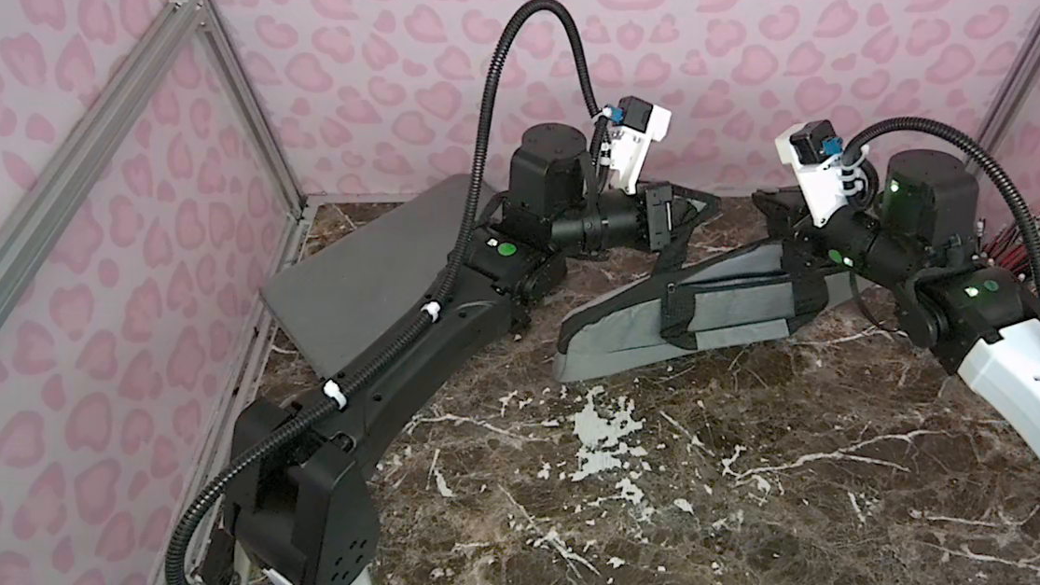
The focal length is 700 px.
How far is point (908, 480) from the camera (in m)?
0.907
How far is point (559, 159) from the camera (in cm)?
58.6
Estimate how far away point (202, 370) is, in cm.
101.1
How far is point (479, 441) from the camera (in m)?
0.949
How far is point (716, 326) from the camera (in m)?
0.786
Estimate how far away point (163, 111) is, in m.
0.927
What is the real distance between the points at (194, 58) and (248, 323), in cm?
41.4
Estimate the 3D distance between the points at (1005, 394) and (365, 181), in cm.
105.9
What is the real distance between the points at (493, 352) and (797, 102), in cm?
63.2
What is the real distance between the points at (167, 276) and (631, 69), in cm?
72.3
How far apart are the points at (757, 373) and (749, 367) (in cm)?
1.5
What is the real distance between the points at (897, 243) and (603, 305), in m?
0.294
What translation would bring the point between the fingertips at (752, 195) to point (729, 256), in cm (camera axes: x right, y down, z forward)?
-2.1, 6.5, 1.6
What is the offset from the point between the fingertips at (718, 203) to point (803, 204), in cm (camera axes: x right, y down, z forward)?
6.7, 0.6, -6.9
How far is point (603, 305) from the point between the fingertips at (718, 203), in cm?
16.1
